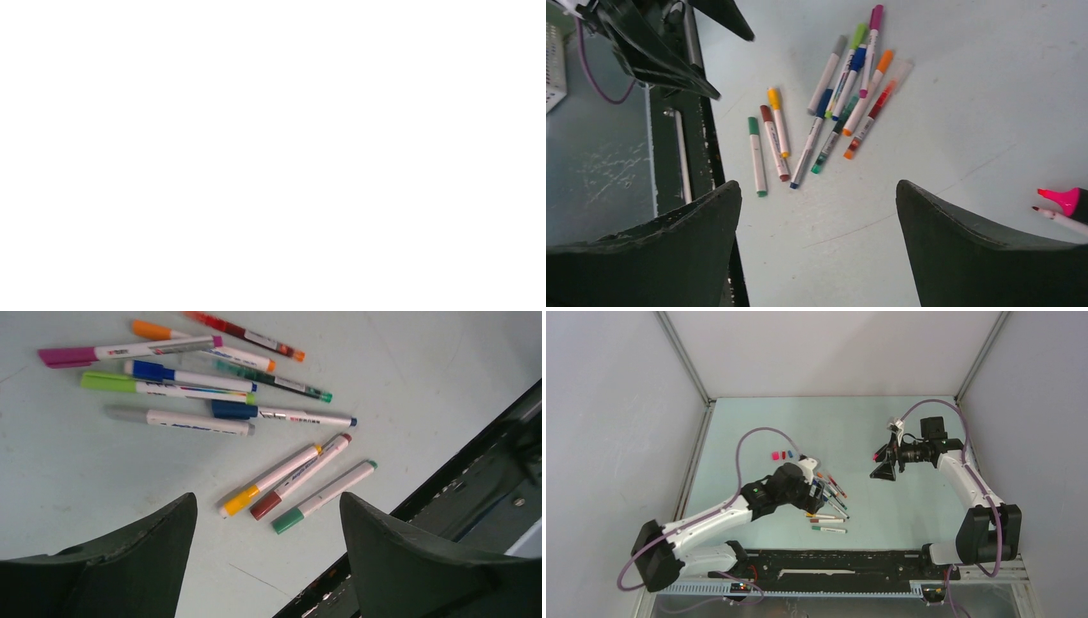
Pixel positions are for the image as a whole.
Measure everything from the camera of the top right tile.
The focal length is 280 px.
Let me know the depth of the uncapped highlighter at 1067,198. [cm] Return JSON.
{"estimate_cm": 23.9}
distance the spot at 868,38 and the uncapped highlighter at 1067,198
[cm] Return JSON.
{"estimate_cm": 28.4}
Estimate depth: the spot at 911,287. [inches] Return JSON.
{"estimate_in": 11.1}
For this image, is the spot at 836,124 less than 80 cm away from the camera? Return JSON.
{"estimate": true}
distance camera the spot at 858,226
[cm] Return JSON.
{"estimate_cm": 32.0}
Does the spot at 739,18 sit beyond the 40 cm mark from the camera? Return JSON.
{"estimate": false}
